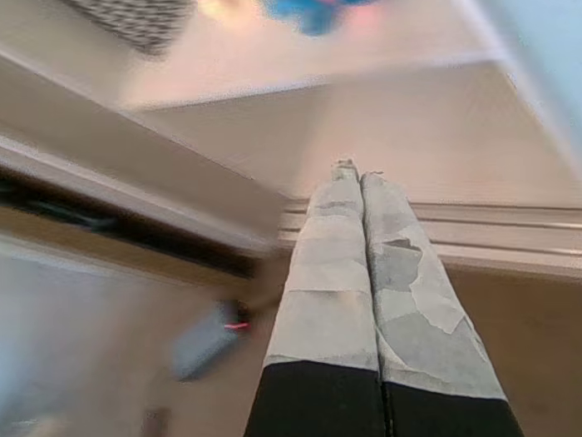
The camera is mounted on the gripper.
<question>What is the distance between point <129, 17> and point <200, 116>, measured point to point, in inches?</question>
<answer>about 9.2 in</answer>
<question>What's the camera depth reading for point <554, 406>, in inches?</question>
<answer>about 32.5 in</answer>
<question>Which of point <278, 278> and point <256, 17> is the camera farther from?</question>
<answer>point <278, 278></answer>
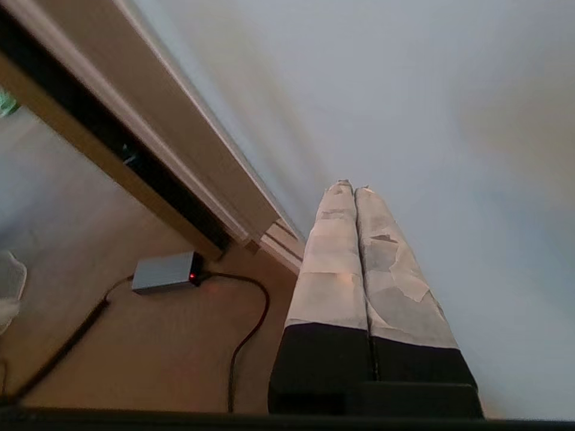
<question>What is the distance between point <218, 186> and point <103, 312>, measured point to point, in inches?</question>
<answer>about 26.0 in</answer>
<question>What's the camera depth reading for point <152, 291>, in inches?</question>
<answer>about 49.0 in</answer>
<question>Which of point <62, 384> and point <153, 231> is the camera farther from?</question>
<answer>point <153, 231></answer>
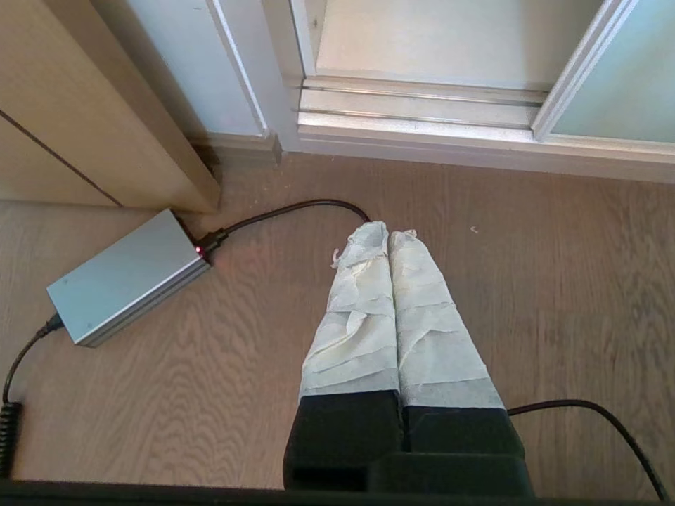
<question>What is the distance between the wooden panel at <31, 105> and the grey power adapter at <126, 277>, measured point to point, in inches?</question>
<answer>about 10.7 in</answer>
<question>What's the camera depth reading for point <198, 143>, in inches?</question>
<answer>about 28.5 in</answer>
<question>Which of the wooden panel at <31, 105> and point <208, 351> is the camera farther from?</question>
<answer>point <208, 351></answer>
